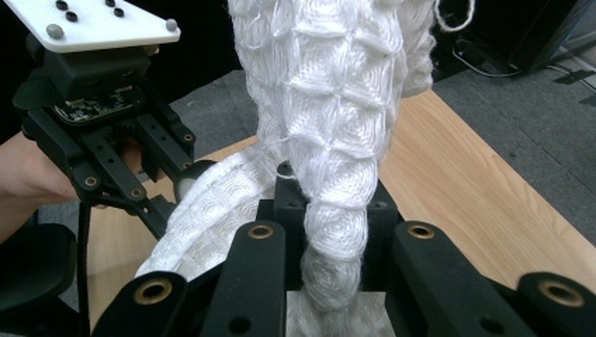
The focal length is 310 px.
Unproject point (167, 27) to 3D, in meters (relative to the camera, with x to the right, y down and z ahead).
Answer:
(-0.068, -0.075, 0.161)

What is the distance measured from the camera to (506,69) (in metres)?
1.367

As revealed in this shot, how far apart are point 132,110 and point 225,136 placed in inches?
43.45

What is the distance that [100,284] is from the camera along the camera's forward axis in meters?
0.405

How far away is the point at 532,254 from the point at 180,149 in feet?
1.372

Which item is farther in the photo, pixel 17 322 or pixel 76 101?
pixel 17 322

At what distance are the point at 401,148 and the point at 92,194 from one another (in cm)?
41.3

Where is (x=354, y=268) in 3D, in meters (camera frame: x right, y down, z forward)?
(0.015, 0.026, 0.078)

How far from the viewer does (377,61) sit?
7.1cm

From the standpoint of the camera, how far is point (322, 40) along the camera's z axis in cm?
7.1

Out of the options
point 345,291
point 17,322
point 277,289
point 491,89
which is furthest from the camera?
point 491,89

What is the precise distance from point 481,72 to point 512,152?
427 mm

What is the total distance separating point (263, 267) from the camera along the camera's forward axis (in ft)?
0.198

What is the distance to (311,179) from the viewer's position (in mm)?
79

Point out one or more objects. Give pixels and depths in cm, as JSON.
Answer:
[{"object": "cloth", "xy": [331, 98], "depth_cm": 7.4}]

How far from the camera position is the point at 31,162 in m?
0.195

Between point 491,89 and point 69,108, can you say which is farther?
point 491,89

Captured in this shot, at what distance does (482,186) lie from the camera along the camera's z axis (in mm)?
424
